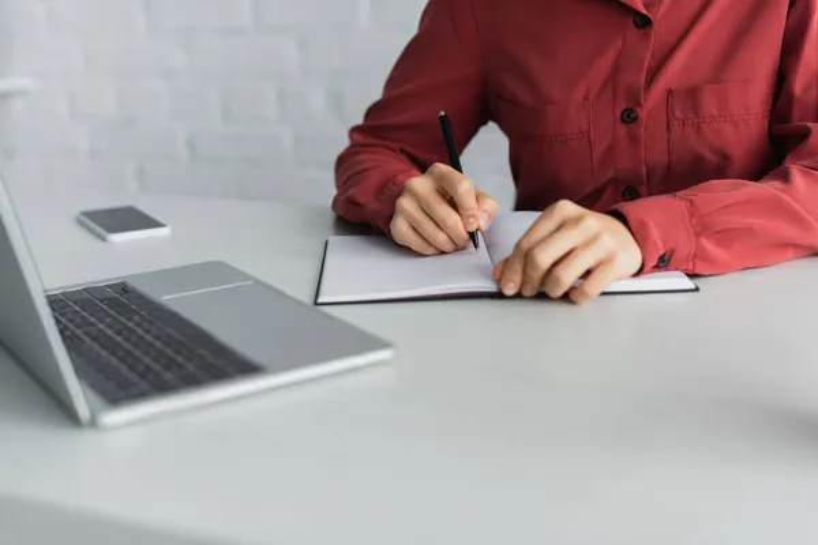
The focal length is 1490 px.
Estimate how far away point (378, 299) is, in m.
1.065
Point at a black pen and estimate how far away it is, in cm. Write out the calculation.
Location: (454, 160)
Endpoints: (442, 112), (477, 248)
Size in pixels = √((477 - 442)² + (248 - 112)²) = 140 px
Actual size ≈ 11.5 cm
Depth = focal length × actual size / size in pixels = 1490 × 11.5 / 140 = 122.4 cm
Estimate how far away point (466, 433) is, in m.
0.853
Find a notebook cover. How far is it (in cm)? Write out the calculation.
Location: (458, 296)
Endpoints: (316, 290), (698, 290)
Size in pixels = 698 - 316 = 382 px
Actual size ≈ 27.5 cm
Depth = focal length × actual size / size in pixels = 1490 × 27.5 / 382 = 107.3 cm
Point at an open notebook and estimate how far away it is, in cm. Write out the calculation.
Location: (441, 271)
Endpoints: (323, 269), (683, 274)
Size in pixels = √((683 - 323)² + (274 - 269)²) = 360 px
Actual size ≈ 27.2 cm
Depth = focal length × actual size / size in pixels = 1490 × 27.2 / 360 = 112.6 cm
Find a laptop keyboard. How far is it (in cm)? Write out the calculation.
Location: (138, 345)
Endpoints: (53, 315), (258, 369)
Size in pixels = √((258 - 53)² + (369 - 315)²) = 212 px
Actual size ≈ 13.5 cm
Depth = focal length × actual size / size in pixels = 1490 × 13.5 / 212 = 94.9 cm
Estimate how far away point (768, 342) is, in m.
0.971
